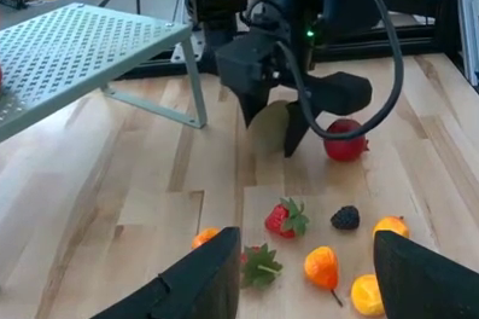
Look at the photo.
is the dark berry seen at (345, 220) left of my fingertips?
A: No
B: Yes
A
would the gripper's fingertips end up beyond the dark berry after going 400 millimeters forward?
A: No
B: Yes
B
